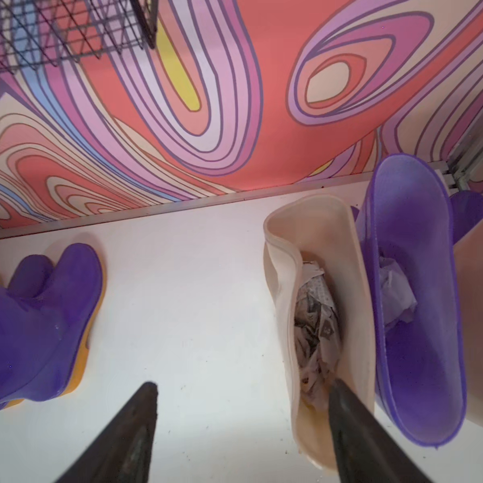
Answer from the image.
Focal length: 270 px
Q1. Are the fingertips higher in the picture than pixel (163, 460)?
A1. Yes.

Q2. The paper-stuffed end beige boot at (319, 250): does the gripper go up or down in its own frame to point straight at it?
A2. Move the gripper down.

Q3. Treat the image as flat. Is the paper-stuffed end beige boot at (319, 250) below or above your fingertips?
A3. The paper-stuffed end beige boot at (319, 250) appears above the fingertips in the image.

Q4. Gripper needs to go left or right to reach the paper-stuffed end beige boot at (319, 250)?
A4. Right.

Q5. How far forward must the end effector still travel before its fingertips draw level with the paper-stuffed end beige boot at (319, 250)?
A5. 6.1 in from the fingertips.

